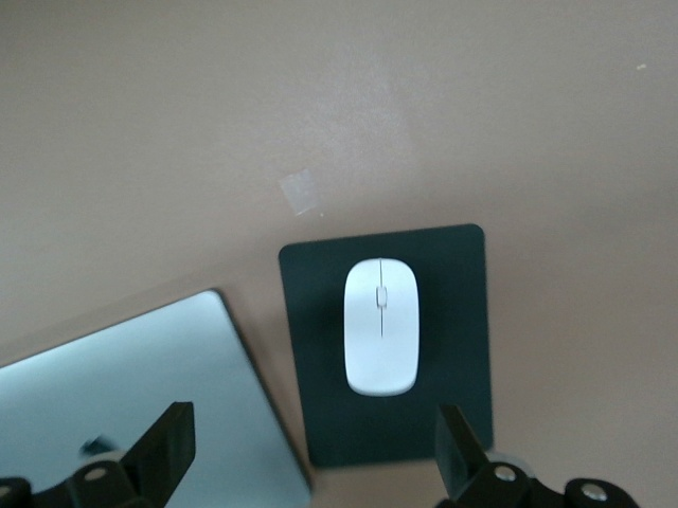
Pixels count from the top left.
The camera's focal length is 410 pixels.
**Question:** depth from camera for the point at (75,300)
Give it in inches. Tell me briefly.
**Answer:** The depth is 13.3 inches.

**Question:** Work out how far the point at (93,48) is from the camera's viewpoint. Give it in inches. Tell me briefly.
**Answer:** 11.6 inches or so.

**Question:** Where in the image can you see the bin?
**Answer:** The camera can't see the bin from here.

**Question:** Where in the image do you see the silver laptop-like slab, and how far from the camera (in inches)?
**Answer:** (127,392), 13.3 inches

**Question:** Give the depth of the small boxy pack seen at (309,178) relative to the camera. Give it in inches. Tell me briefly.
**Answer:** I can't spot any small boxy pack.

